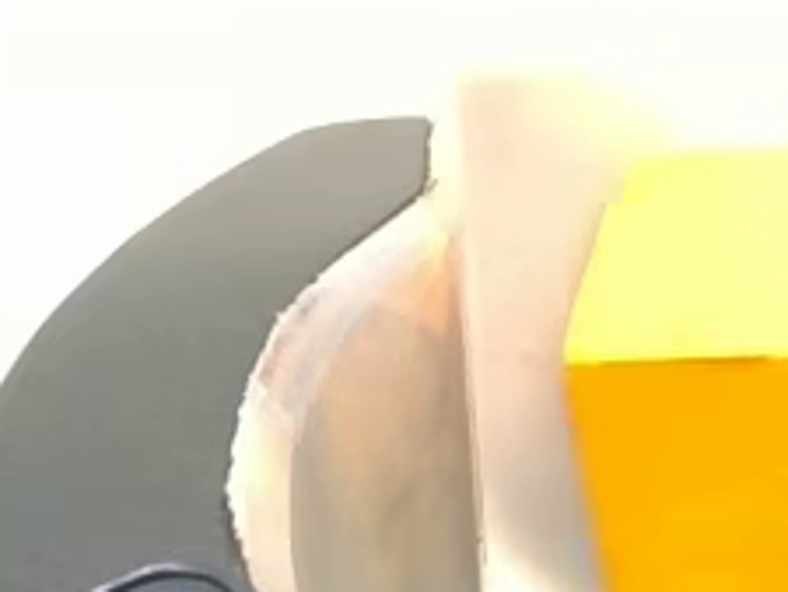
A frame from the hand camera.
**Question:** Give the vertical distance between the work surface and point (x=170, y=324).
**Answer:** 7.9 cm

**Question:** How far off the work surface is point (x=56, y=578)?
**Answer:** 9.9 cm

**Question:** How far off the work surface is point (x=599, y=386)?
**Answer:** 4.1 cm

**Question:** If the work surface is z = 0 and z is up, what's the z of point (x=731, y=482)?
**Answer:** 4.1 cm

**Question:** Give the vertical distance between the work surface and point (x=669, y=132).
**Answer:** 0.0 cm

